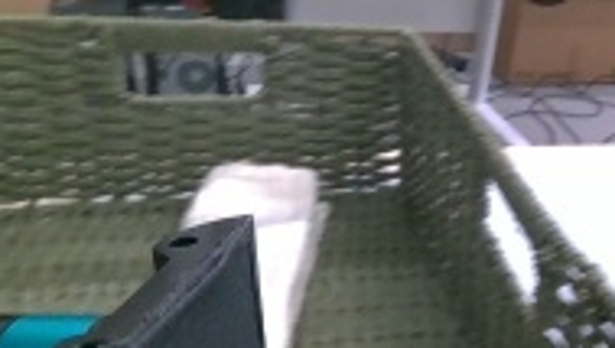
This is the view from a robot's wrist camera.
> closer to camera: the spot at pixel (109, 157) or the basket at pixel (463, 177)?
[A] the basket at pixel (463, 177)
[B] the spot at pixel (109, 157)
[A]
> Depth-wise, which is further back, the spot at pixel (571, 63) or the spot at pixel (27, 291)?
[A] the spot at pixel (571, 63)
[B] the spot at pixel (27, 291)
[A]
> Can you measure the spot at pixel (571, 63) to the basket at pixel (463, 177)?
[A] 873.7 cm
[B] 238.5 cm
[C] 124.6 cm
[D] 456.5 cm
[B]
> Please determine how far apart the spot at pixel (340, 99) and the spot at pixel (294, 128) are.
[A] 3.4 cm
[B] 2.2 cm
[A]
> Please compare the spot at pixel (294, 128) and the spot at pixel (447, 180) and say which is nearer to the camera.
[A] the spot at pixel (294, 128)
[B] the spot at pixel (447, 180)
[B]
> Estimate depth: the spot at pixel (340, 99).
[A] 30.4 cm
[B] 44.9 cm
[B]
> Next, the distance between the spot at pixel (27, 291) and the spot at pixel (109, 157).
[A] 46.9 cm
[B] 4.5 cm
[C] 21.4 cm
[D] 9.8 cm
[D]
